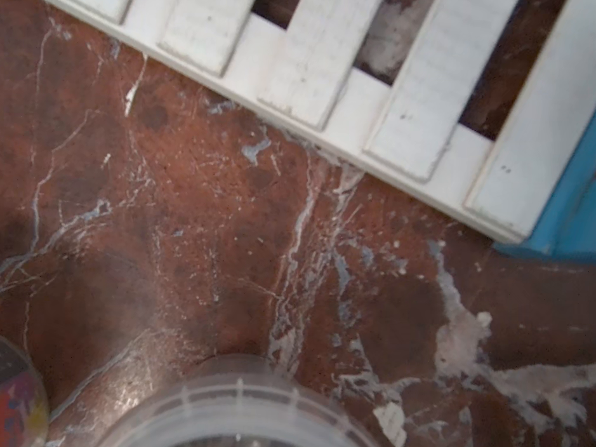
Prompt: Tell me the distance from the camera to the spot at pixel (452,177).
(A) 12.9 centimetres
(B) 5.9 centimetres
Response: A

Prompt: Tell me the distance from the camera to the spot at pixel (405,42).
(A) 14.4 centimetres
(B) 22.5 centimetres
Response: A

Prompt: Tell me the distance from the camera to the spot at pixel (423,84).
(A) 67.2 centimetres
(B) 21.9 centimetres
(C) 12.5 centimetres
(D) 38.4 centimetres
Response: C

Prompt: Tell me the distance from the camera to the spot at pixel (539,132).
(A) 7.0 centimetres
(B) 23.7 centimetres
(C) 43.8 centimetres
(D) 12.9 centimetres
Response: D

